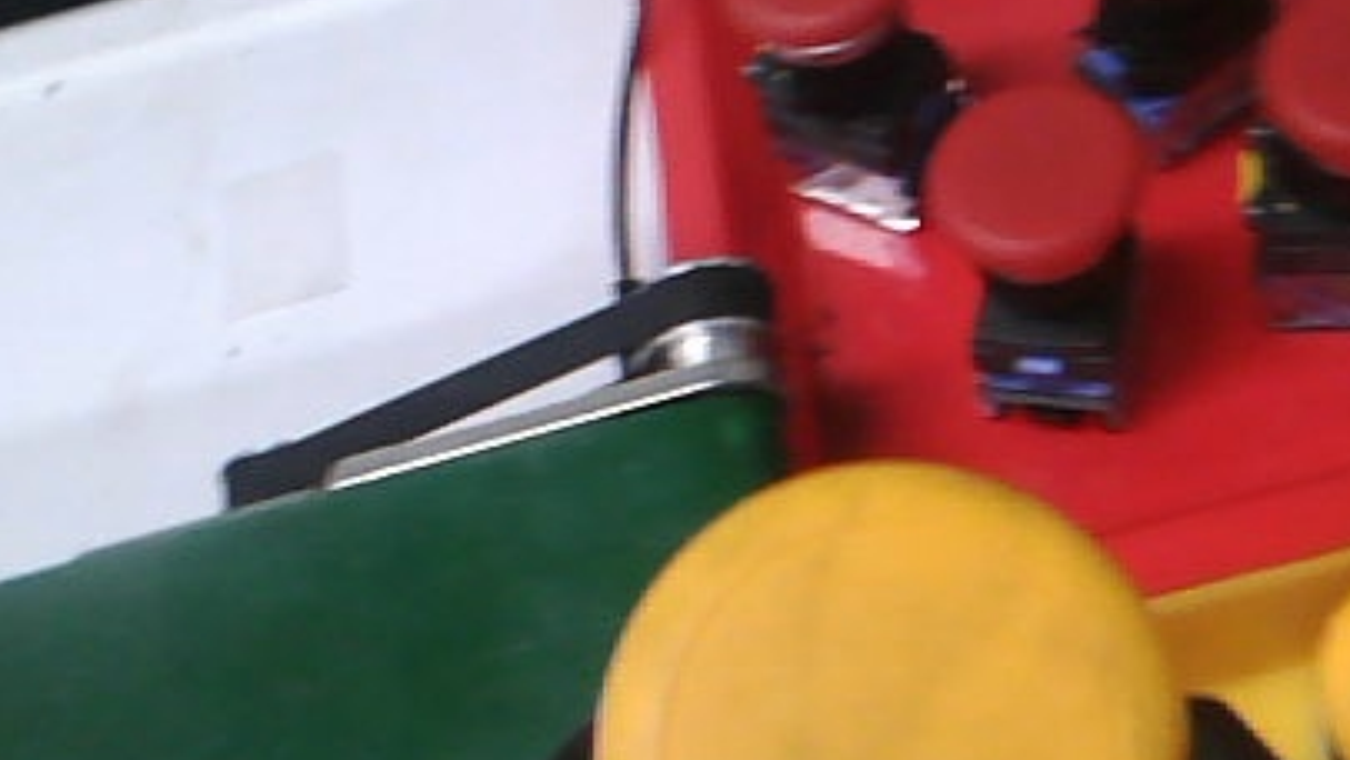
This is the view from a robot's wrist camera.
If the only one of the red button seen at x=1038, y=175 and the yellow button seen at x=898, y=728 left unmoved is the one nearest the lens, is the yellow button seen at x=898, y=728 left unmoved?
Yes.
Which way should the camera pan to bring the red button seen at x=1038, y=175 to the middle of the frame: right or left?
Right.
Would the red button seen at x=1038, y=175 mostly fit inside a crop of the image's left half?
No.
